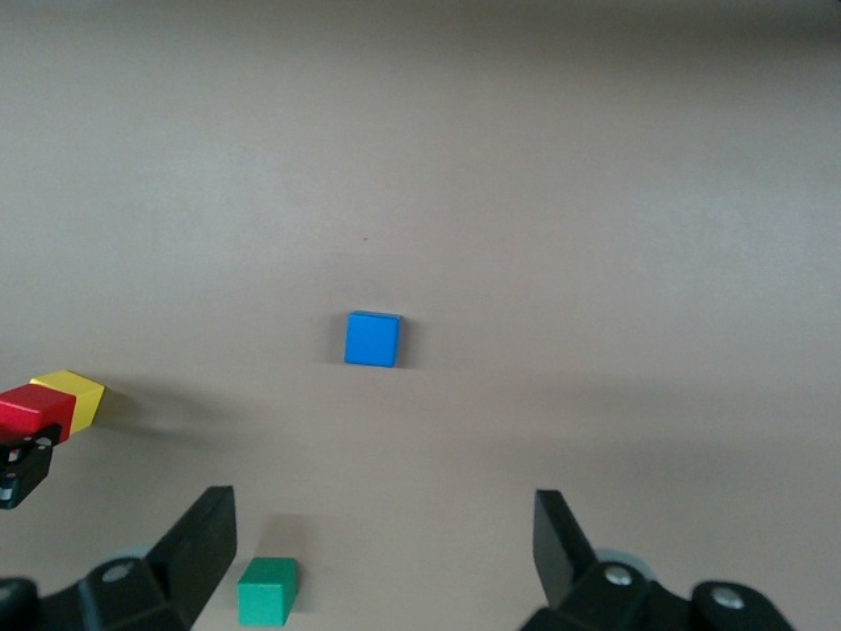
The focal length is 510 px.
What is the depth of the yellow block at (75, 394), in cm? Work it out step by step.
Physical size: about 6.1 cm
Edges: (57, 372), (93, 417)
Size in pixels = sqrt((93 - 57)^2 + (417 - 372)^2) = 58 px
Depth = focal length * physical size / size in pixels = 510 * 6.1 / 58 = 53.6 cm
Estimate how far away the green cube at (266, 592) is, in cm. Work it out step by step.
Physical size: about 6.3 cm
Edges: (238, 592), (296, 592)
Size in pixels = 296 - 238 = 58 px
Depth = focal length * physical size / size in pixels = 510 * 6.3 / 58 = 55.4 cm
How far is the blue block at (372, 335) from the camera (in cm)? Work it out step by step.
Physical size: about 5.1 cm
Edges: (370, 364), (375, 313)
Size in pixels = sqrt((375 - 370)^2 + (364 - 313)^2) = 51 px
Depth = focal length * physical size / size in pixels = 510 * 5.1 / 51 = 51.0 cm
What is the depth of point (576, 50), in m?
0.524
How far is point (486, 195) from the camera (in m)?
0.538
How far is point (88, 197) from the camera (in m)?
0.543
